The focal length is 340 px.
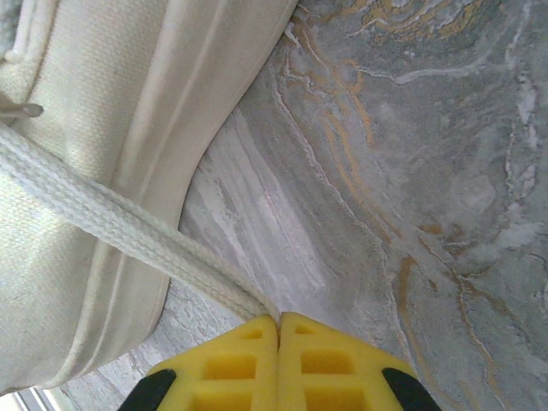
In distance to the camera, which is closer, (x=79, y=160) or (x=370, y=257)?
(x=79, y=160)

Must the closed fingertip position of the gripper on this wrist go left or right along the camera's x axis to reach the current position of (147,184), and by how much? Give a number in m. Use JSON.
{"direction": "left", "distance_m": 0.040}

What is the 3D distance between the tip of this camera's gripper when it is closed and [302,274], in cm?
2.6

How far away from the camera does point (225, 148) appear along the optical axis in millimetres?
119

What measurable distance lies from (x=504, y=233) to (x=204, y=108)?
0.089m

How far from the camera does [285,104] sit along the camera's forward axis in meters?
0.105

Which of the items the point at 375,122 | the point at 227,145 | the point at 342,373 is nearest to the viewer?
the point at 342,373

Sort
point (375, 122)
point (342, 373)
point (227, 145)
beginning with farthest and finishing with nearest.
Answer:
point (227, 145) > point (375, 122) > point (342, 373)

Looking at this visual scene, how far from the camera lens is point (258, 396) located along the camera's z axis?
0.056 meters

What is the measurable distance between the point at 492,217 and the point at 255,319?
0.218ft

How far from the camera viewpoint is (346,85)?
0.312 feet

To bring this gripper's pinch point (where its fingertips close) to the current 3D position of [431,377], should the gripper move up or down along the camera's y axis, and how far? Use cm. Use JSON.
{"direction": "down", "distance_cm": 1.7}

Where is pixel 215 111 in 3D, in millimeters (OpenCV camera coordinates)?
(-19, -30, 105)

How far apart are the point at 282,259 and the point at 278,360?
0.170 feet

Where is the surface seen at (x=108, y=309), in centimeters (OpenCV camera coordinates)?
(-5.9, 3.7, 11.7)

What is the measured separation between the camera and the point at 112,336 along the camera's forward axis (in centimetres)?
12.9

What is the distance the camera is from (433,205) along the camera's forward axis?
0.299ft

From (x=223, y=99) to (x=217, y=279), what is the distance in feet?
0.178

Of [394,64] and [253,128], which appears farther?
[253,128]

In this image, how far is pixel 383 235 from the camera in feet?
0.326

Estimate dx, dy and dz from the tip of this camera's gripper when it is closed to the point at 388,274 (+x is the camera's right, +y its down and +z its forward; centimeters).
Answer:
(3.3, -1.5, 0.8)

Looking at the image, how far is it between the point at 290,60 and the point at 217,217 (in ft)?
0.200

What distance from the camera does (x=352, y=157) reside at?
0.099 meters

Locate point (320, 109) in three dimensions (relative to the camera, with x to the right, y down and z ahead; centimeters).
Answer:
(1.4, -2.9, 10.0)

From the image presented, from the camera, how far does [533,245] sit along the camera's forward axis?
0.270 feet

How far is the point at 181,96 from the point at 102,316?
0.268 feet
